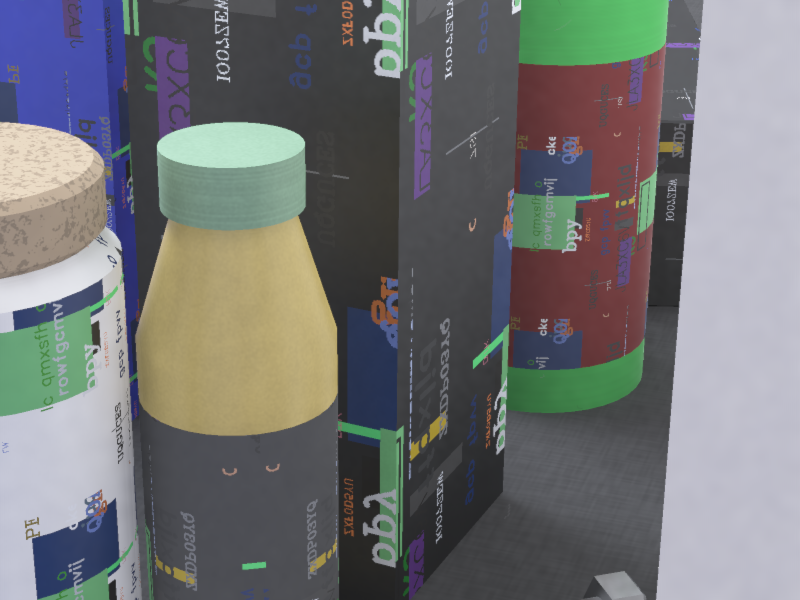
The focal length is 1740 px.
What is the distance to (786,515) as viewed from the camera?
313 mm

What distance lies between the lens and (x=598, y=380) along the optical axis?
0.547 metres

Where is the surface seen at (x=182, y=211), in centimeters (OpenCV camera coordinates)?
(-4.3, -1.8, 34.6)

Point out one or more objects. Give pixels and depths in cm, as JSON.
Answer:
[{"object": "bottle", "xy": [237, 377], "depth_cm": 35.0}]

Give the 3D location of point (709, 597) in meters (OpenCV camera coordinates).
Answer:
(0.058, 0.056, 0.326)

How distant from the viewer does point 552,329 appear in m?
0.536

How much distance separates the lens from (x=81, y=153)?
13.63 inches

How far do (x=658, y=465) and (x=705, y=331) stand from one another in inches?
8.45

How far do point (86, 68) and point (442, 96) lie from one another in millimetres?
132

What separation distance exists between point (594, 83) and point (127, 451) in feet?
0.678

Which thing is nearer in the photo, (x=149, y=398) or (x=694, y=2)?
(x=149, y=398)

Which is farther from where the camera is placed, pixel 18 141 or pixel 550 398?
pixel 550 398

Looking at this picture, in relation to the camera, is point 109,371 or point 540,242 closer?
point 109,371

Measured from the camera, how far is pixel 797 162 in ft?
0.947

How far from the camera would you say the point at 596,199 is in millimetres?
521

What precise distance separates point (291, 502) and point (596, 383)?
0.661 feet

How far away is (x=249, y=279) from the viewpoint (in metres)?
0.348

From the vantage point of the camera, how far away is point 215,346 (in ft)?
1.145
